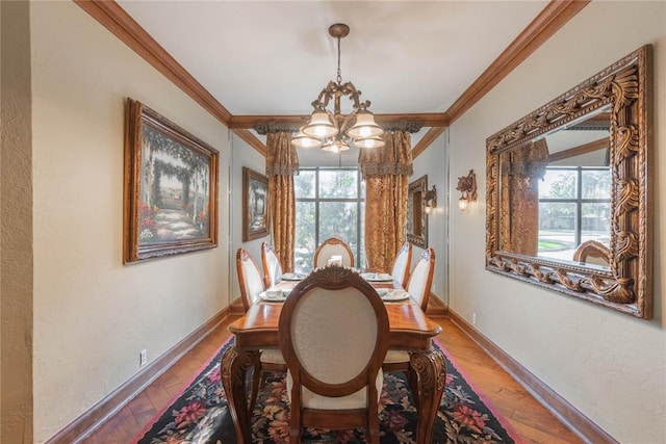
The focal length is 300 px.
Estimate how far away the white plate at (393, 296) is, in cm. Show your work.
Endpoints: (379, 295), (409, 295)
Real size ≈ 20.6 cm
Size in the image = 409 − 379 = 30 px
Depth = focal length × real size / size in the image = 300 × 20.6 / 30 = 206.0 cm
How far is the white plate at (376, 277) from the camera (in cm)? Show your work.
Endpoints: (362, 276), (392, 276)
Real size ≈ 27.9 cm
Size in the image = 392 − 362 = 30 px
Depth = focal length × real size / size in the image = 300 × 27.9 / 30 = 279.0 cm
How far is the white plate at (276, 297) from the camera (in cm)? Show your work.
Endpoints: (258, 295), (288, 295)
Real size ≈ 20.0 cm
Size in the image = 288 − 258 = 30 px
Depth = focal length × real size / size in the image = 300 × 20.0 / 30 = 200.0 cm
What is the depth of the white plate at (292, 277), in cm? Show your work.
Endpoints: (281, 276), (306, 276)
Real size ≈ 22.4 cm
Size in the image = 306 − 281 = 25 px
Depth = focal length × real size / size in the image = 300 × 22.4 / 25 = 268.8 cm
